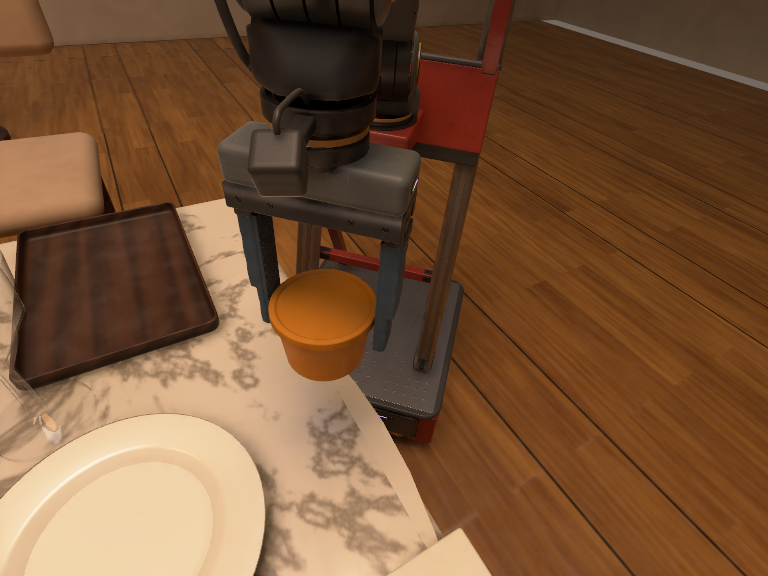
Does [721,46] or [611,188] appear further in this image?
[721,46]

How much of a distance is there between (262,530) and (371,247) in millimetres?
1665

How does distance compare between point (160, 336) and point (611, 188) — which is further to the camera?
point (611, 188)

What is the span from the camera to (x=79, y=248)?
71.3 cm

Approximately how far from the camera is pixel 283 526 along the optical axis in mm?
427

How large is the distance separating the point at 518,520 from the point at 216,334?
993 mm

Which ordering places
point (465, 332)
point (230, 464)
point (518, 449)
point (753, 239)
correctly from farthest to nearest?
1. point (753, 239)
2. point (465, 332)
3. point (518, 449)
4. point (230, 464)

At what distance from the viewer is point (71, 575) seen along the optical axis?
0.382m

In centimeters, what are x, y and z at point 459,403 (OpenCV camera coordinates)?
(24.9, 38.2, 142.1)

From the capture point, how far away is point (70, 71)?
137.23 inches

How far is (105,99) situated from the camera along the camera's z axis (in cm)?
310.8

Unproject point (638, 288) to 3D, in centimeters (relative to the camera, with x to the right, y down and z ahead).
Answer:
(114.1, 0.2, 192.8)

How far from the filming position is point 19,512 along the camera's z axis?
16.00 inches

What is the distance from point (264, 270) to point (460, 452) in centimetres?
111.6

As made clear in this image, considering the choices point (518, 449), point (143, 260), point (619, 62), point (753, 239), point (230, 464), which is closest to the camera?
point (230, 464)

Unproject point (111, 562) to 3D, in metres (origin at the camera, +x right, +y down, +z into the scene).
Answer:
(-0.248, 0.250, 0.391)

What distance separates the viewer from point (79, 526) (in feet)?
1.348

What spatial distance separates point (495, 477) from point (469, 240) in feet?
3.848

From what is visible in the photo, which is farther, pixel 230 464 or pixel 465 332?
pixel 465 332

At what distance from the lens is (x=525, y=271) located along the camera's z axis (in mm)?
1963

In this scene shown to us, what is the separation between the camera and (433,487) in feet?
3.975

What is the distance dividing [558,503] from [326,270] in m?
1.144

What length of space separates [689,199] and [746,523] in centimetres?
200.5
